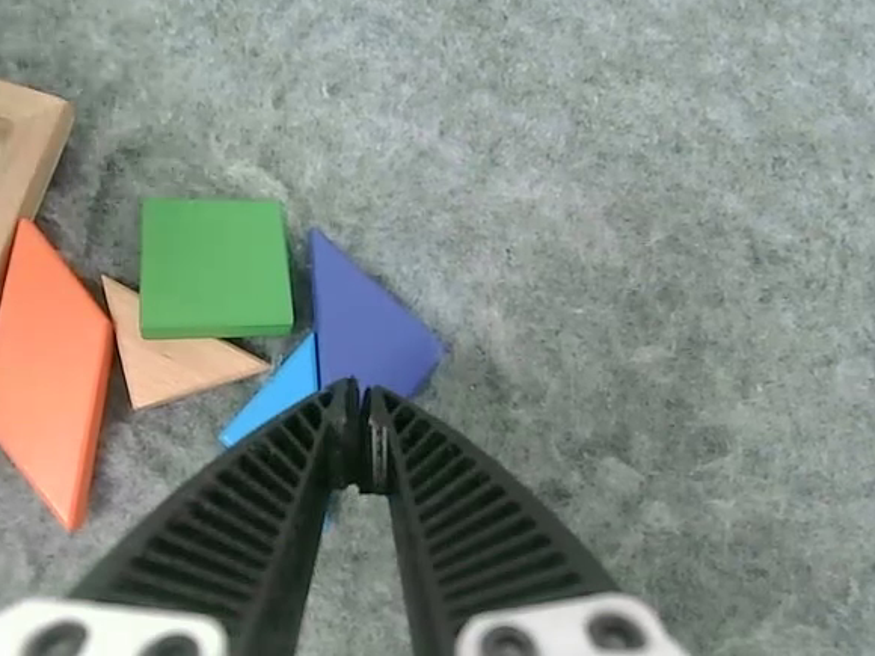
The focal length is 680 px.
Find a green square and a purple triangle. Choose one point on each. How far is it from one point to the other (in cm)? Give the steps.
Green square: at (213, 252), depth: about 16.8 cm
Purple triangle: at (371, 340), depth: about 17.4 cm
Offset across the image: about 4.4 cm
Depth offset = 17.4 - 16.8 = 0.6 cm
Distance = sqrt(offset across the image^2 + depth offset^2) = sqrt(4.4^2 + 0.6^2) = 4.4 cm
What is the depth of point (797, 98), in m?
0.228
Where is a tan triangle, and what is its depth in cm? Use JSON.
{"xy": [166, 370], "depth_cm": 16.4}
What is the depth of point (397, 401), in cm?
12.9
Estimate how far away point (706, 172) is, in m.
0.214
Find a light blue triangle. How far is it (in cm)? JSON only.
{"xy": [294, 380], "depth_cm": 16.8}
